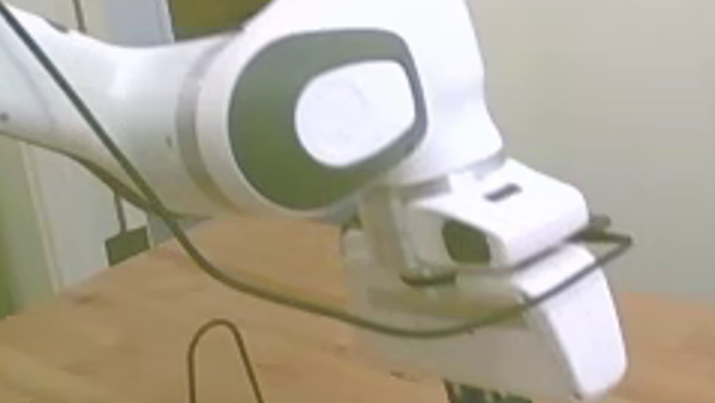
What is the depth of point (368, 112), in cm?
56.7
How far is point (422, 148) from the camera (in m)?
0.613
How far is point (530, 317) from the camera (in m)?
0.600
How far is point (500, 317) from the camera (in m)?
0.623
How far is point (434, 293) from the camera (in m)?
0.664
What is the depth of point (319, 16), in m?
0.582
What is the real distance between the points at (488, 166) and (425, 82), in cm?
5.9
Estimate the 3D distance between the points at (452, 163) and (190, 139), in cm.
13.7
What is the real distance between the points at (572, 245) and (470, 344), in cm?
8.7
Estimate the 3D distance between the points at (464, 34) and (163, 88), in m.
0.158
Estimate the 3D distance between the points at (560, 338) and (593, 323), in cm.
2.1
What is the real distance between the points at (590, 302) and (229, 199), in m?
0.186
